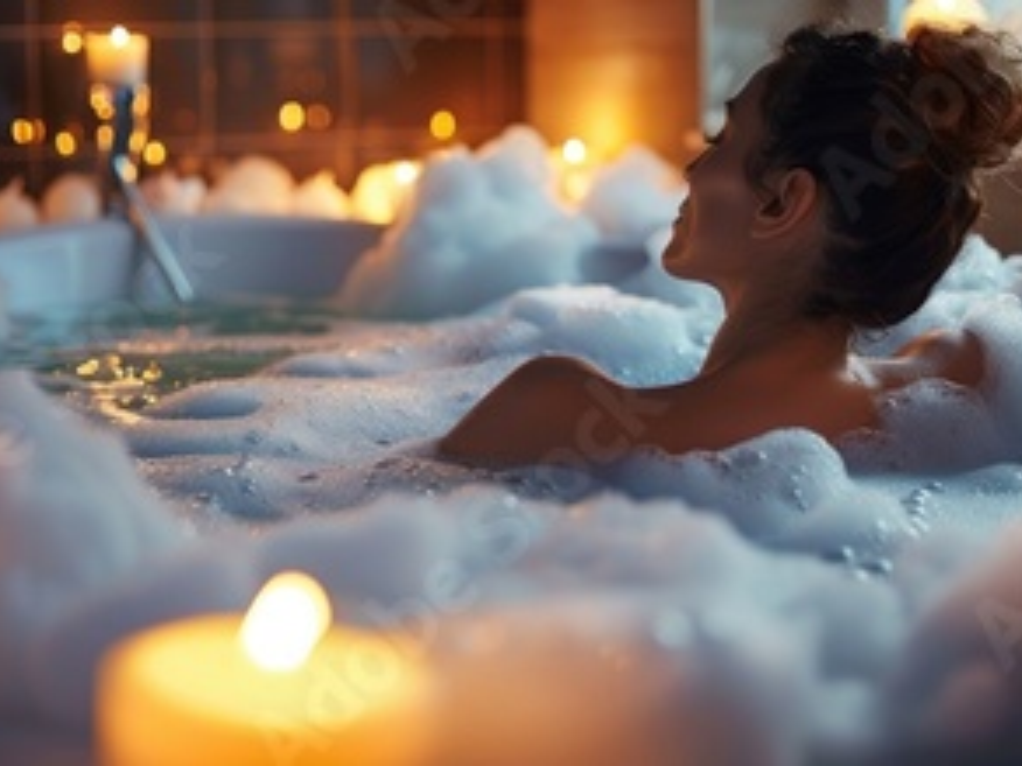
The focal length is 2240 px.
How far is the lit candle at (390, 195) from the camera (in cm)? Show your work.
Endpoints: (350, 190), (413, 190)
Physical size ≈ 10.9 cm
Size in pixels = 413 - 350 = 63 px
Depth = focal length · physical size / size in pixels = 2240 · 10.9 / 63 = 387.6 cm
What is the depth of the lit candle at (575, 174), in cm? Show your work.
Endpoints: (574, 137), (577, 203)
Physical size ≈ 11.0 cm
Size in pixels = √((577 - 574)² + (203 - 137)²) = 66 px
Depth = focal length · physical size / size in pixels = 2240 · 11.0 / 66 = 373.3 cm
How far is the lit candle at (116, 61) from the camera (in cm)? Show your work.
Endpoints: (85, 55), (149, 55)
Physical size ≈ 10.0 cm
Size in pixels = 149 - 85 = 64 px
Depth = focal length · physical size / size in pixels = 2240 · 10.0 / 64 = 350.0 cm
